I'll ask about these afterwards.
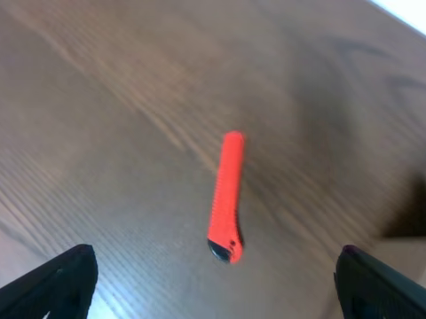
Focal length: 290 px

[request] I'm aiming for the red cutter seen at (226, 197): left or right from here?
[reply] In this image, the red cutter seen at (226, 197) sits on the gripper's right.
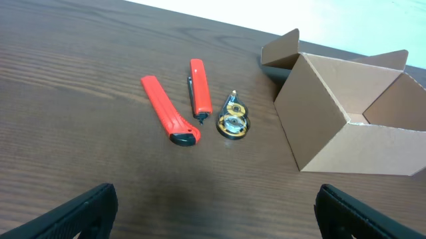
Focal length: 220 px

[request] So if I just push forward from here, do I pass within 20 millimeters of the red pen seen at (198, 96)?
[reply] no
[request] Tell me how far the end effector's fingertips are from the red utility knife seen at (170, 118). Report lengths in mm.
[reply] From the end effector fingertips to the red utility knife seen at (170, 118) it is 195 millimeters.
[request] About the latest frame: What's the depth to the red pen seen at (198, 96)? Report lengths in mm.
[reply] The depth of the red pen seen at (198, 96) is 294 millimeters.
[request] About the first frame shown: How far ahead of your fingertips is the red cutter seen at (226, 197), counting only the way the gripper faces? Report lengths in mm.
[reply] Only counting the approach direction, the red cutter seen at (226, 197) is forward of the fingertip plane by 194 millimeters.
